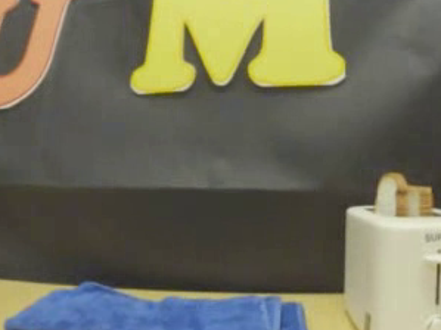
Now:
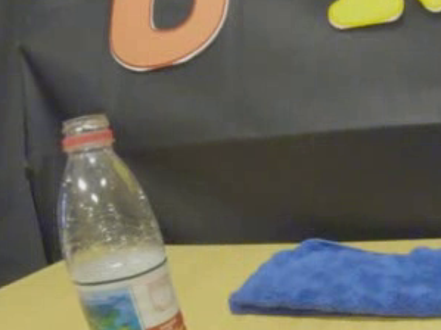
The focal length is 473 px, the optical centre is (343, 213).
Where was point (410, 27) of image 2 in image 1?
[197, 97]
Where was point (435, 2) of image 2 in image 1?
[221, 76]
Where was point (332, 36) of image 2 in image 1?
[131, 99]
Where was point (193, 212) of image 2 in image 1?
[0, 249]
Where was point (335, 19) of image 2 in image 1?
[135, 85]
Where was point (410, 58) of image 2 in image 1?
[193, 126]
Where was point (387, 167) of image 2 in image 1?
[157, 222]
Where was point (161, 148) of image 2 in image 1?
out of view
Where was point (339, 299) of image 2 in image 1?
out of view
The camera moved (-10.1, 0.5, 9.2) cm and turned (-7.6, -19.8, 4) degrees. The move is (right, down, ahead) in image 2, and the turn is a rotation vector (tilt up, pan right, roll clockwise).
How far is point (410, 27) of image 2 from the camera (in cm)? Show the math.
Same point in image 1: (197, 97)
Lens distortion: too large to triangulate
Estimated depth ≈ 62.5 cm
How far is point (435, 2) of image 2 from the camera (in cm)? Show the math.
Same point in image 1: (221, 76)
Lens distortion: too large to triangulate
Estimated depth ≈ 60.6 cm
